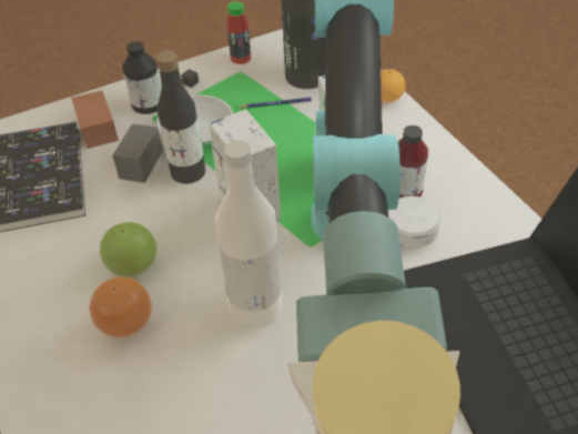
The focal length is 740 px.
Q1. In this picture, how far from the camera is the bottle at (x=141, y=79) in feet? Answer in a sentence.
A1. It's about 4.3 feet away.

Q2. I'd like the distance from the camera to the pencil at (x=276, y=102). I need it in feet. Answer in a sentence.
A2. The camera is 4.5 feet from the pencil at (x=276, y=102).

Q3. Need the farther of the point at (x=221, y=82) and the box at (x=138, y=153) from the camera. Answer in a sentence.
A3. The point at (x=221, y=82) is farther.

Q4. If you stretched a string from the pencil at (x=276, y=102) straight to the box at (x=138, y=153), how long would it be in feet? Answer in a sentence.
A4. I'd say 1.0 feet.

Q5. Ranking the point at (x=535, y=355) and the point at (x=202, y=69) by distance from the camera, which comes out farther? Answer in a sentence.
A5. The point at (x=202, y=69) is deeper.

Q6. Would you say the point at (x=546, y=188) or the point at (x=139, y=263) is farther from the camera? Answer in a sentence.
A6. The point at (x=546, y=188) sits farther back.

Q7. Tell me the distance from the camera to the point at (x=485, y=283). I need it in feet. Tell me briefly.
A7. Somewhere near 3.5 feet.

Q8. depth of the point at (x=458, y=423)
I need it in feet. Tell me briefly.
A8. 3.0 feet from the camera.

